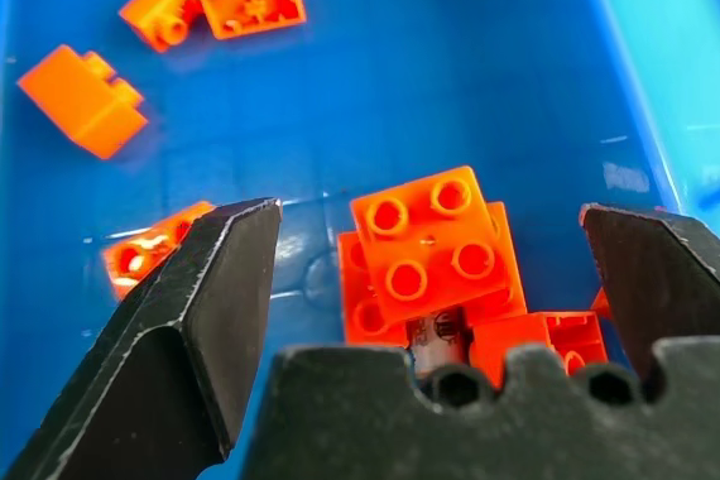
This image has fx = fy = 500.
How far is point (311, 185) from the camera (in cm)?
15.1
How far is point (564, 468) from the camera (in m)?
0.042
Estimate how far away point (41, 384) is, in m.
0.136
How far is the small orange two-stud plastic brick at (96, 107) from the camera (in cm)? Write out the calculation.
True size ~ 3.4 cm
Edge pixels: (45, 57), (128, 139)
Size in the image = sqrt((128 - 45)**2 + (139 - 57)**2) = 117 px
Distance from the camera = focal length * true size / size in the image = 500 * 3.4 / 117 = 14.5 cm
